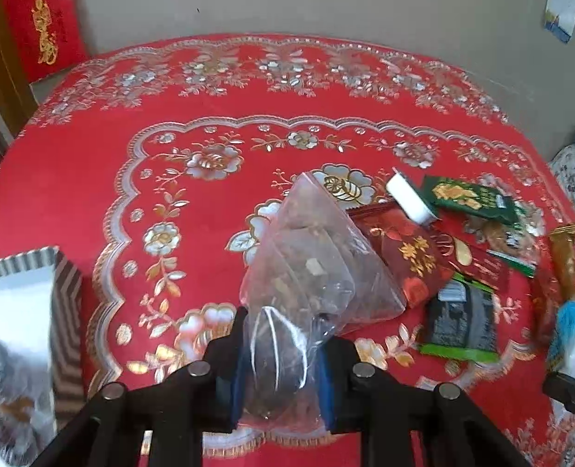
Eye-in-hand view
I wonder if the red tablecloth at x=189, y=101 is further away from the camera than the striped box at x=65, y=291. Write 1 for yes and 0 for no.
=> 1
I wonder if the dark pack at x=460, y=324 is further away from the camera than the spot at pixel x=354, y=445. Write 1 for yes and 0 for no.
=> 1
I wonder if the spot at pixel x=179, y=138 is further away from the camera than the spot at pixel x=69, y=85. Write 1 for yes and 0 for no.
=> 0
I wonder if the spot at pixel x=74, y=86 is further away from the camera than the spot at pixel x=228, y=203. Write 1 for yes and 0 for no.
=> 1
